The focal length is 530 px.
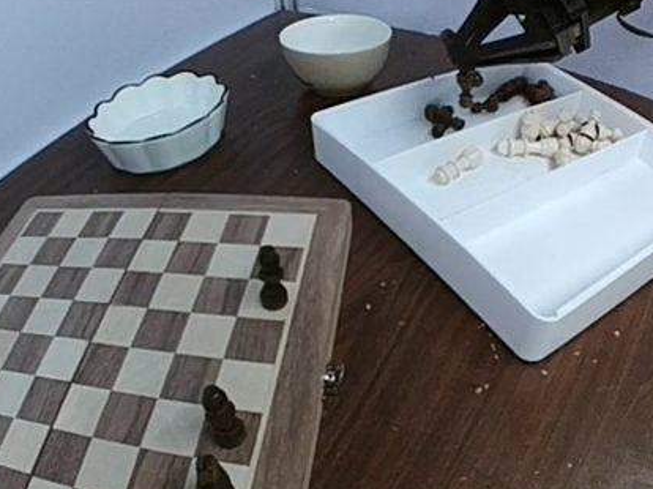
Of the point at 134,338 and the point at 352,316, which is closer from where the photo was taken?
the point at 134,338

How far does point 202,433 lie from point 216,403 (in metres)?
0.042

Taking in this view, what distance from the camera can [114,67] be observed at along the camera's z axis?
0.614 meters

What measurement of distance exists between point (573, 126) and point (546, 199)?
0.108 m

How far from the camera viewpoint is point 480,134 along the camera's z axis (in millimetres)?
441

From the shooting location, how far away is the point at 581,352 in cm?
30.1

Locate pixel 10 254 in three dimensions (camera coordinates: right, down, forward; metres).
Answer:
(-0.248, 0.004, 0.368)

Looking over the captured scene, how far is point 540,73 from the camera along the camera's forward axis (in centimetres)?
51.4

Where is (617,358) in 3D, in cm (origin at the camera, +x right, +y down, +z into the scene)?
(18.4, 6.8, 29.5)

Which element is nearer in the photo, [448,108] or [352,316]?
[352,316]

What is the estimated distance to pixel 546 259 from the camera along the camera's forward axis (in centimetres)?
35.7

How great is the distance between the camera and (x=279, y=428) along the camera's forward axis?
25.4 cm

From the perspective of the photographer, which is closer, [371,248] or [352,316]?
[352,316]

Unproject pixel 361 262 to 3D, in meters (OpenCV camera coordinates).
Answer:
(0.025, 0.013, 0.370)

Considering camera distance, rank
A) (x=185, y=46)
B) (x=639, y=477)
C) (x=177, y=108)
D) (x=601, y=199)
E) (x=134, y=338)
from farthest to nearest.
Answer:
(x=185, y=46), (x=177, y=108), (x=601, y=199), (x=134, y=338), (x=639, y=477)

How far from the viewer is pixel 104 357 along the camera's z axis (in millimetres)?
291

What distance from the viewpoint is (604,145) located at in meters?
0.434

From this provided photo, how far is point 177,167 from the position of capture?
0.474 meters

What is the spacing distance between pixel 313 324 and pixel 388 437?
7.8cm

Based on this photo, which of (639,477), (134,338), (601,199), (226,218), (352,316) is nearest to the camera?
(639,477)

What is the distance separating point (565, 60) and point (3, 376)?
0.703 m

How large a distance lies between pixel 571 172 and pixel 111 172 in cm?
41.2

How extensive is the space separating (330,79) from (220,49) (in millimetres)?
247
